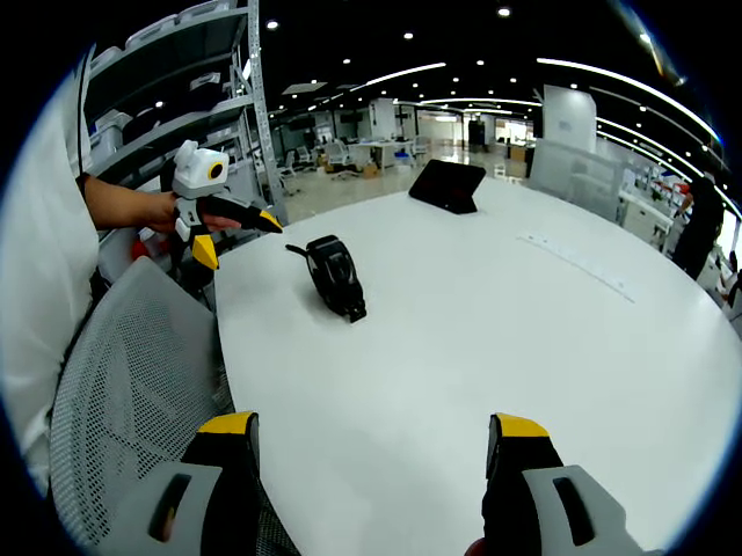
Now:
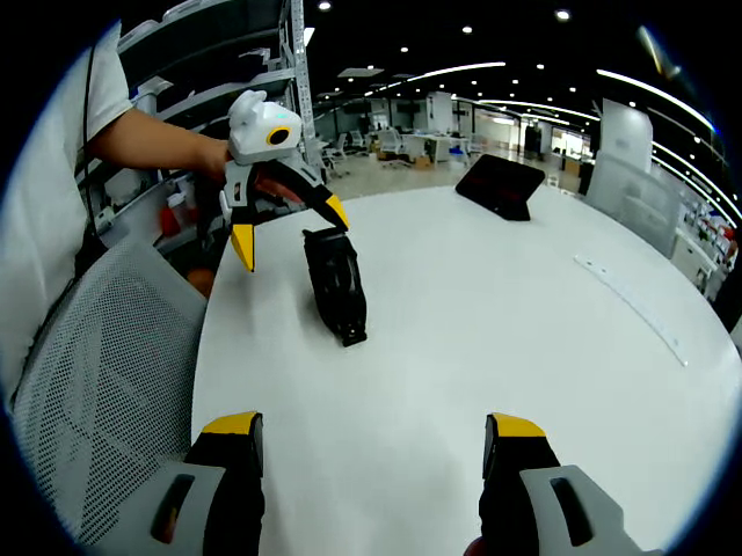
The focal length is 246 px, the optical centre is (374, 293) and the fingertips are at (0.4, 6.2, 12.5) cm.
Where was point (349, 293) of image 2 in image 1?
[349, 282]
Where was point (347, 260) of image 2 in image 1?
[346, 258]
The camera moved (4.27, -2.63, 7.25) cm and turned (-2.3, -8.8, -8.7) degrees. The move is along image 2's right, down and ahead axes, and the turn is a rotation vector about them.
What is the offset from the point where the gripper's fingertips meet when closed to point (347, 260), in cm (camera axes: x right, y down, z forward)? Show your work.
In image 1: (346, 258)
Lens distortion: small
Corrected for the turn = (346, 258) rotated by (2.3, 8.8, 8.7) degrees = (390, 247)
Shift in x = 390 - 347 = 43 px
Pixels from centre = 390 - 374 = 16 px
Depth = (focal length * move right - pixels from centre * move ahead) / shift = (246 * 4.27 - 16 * 7.25) / 43 = (1050.42 - 116) / 43 = 934.42 / 43 = 21.7 cm
Right of the camera = (x - centre x) * depth / focal length = (347 - 374) * 21.7 / 246 = -2.4 cm
Down from the camera = (y - centre y) * depth / focal length = (260 - 293) * 21.7 / 246 = -2.9 cm
Offset = (right, down, depth) - fingertips = (-2.4, -2.9, 21.7) - (0.4, 6.2, 12.5) = (-2.8, -9.1, 9.2) cm
Between the fingers? no
